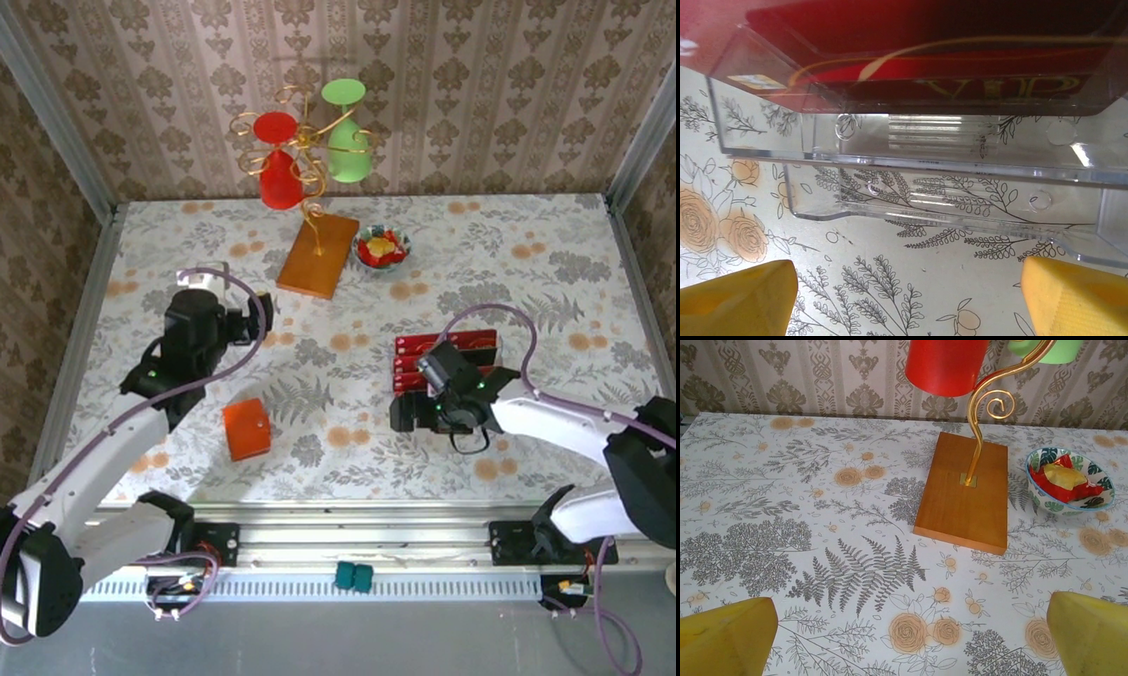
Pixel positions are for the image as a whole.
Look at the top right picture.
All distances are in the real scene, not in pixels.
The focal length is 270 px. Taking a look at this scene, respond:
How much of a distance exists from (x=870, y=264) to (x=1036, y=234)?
0.07 m

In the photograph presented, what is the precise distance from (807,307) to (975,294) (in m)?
0.09

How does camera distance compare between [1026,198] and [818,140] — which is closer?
[1026,198]

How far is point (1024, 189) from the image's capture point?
0.315 ft

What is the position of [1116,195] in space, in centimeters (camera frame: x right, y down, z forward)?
(6.8, 0.9, 8.7)

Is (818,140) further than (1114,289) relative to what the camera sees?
Yes

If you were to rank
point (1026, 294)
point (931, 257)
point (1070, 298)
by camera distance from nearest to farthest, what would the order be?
point (1070, 298), point (1026, 294), point (931, 257)

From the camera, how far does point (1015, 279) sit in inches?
4.05

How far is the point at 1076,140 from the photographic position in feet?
0.29

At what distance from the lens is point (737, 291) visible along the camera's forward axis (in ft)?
0.23

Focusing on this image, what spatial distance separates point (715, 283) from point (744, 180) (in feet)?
0.26

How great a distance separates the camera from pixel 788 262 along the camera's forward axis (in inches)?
3.50

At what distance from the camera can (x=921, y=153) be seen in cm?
10.6

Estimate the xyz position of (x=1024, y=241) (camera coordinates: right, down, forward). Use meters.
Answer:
(0.043, 0.027, 0.099)

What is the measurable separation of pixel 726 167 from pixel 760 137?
0.098 ft

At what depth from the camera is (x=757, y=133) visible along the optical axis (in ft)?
0.43

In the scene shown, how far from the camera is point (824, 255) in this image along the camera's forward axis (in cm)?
13.1

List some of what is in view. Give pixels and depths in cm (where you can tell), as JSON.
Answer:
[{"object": "rack", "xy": [946, 182], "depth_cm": 10.5}, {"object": "red cards", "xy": [925, 77]}]
